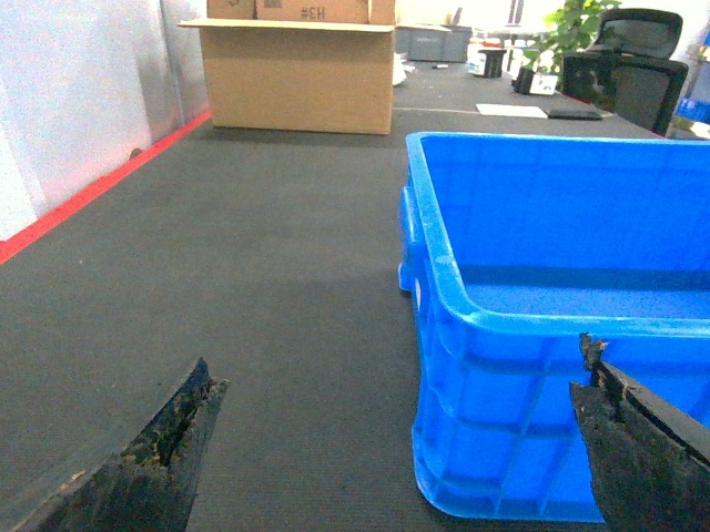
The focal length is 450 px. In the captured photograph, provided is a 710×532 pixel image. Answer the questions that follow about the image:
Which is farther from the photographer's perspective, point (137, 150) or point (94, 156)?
point (137, 150)

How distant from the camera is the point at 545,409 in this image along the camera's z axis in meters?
0.235

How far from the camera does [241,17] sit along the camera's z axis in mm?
1032

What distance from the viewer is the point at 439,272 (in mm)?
239

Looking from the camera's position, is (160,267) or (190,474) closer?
(190,474)

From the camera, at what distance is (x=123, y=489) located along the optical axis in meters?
0.070

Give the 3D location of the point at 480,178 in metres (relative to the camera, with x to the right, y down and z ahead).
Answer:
(0.127, -0.107, 0.491)

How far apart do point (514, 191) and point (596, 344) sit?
0.421 metres

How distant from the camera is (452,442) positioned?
0.262 metres

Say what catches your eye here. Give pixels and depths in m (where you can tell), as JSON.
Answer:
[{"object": "leafy plant", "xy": [571, 28]}, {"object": "dark ribbed mat", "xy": [255, 277], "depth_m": 0.541}, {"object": "big brown cardboard box", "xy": [300, 72]}]

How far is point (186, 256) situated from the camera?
58.2cm

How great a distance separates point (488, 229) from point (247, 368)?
1.017ft

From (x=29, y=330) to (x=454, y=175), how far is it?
1.525 ft

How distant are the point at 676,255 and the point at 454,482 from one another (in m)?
0.442

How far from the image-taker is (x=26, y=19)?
648mm

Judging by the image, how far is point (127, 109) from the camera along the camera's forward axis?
91.3 centimetres

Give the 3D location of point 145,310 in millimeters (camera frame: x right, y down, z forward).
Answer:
(-235, 37, 479)

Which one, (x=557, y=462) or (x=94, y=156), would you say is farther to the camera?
(x=94, y=156)
